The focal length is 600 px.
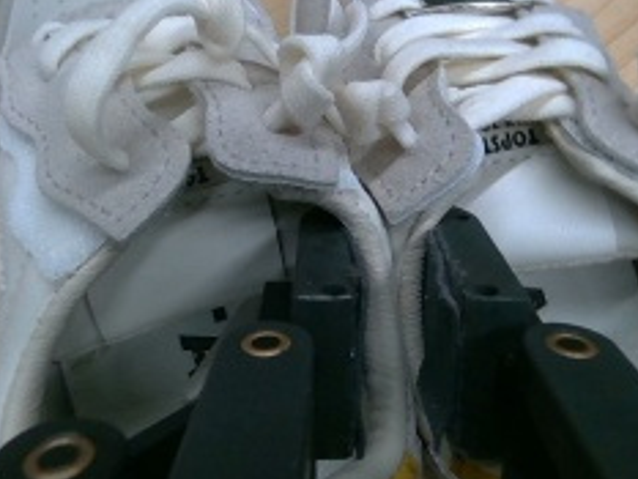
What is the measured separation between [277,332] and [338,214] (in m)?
0.026

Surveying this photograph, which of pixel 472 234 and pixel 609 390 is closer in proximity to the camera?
pixel 609 390

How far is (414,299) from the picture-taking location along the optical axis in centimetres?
9.4

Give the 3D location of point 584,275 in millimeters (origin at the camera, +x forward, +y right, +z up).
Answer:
(112, 50, -7)

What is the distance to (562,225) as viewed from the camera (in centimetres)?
10.1

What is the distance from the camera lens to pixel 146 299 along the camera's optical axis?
9.3cm

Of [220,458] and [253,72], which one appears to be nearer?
[220,458]

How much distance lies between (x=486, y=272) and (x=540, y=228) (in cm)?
2.6

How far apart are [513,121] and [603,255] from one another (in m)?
0.028

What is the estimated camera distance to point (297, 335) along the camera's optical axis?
0.238ft

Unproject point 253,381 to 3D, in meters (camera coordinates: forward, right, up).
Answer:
(0.065, -0.007, -0.015)

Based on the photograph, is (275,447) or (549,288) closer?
(275,447)

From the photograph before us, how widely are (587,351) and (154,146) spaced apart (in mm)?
65

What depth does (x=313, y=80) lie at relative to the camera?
3.43 inches

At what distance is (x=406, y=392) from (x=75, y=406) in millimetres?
53

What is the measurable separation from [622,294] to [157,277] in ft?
0.284

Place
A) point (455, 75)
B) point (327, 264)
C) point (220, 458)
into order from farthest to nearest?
point (455, 75) > point (327, 264) > point (220, 458)

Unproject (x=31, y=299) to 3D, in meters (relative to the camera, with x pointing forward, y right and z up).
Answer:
(0.085, -0.041, -0.009)

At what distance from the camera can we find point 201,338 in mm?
98

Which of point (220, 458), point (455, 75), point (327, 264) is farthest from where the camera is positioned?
point (455, 75)

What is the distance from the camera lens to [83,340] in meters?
0.092

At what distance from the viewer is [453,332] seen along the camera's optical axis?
0.079 m

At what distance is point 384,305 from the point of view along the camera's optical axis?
0.092 meters
